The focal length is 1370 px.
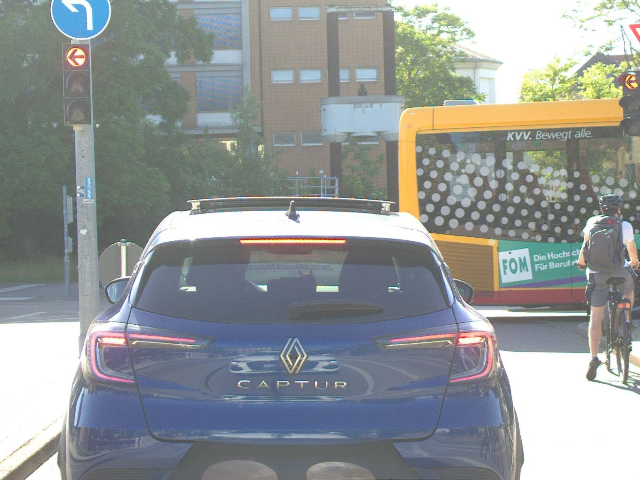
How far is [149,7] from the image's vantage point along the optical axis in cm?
6479

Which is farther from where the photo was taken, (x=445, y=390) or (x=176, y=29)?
(x=176, y=29)

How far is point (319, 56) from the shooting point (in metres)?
79.5

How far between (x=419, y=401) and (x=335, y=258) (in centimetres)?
68

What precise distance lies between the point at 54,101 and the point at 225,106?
89.1 ft

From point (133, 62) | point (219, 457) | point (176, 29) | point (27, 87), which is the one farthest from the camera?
point (176, 29)

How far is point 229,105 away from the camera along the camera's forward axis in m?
79.7

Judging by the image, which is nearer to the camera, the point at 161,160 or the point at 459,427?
the point at 459,427

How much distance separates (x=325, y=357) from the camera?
4.87 metres

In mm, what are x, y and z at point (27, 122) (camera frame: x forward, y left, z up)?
(52699, 11210, 4474)

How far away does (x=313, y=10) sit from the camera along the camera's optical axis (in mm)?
79569

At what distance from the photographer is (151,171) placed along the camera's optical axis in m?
54.1

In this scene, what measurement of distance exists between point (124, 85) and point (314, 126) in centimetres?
2675

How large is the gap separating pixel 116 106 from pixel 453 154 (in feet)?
109

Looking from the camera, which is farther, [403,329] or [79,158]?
[79,158]

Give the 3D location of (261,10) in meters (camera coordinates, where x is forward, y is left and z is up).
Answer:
(79.42, 3.37, 13.21)

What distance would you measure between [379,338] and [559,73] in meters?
75.1

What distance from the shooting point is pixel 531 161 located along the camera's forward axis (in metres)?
19.3

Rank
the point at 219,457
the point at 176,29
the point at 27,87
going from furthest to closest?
the point at 176,29, the point at 27,87, the point at 219,457

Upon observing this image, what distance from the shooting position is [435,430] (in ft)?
16.0

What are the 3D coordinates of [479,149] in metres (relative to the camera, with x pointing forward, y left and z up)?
(21.94, -2.56, 1.44)

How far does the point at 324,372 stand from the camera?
4855 millimetres

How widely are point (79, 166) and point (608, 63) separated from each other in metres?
33.0
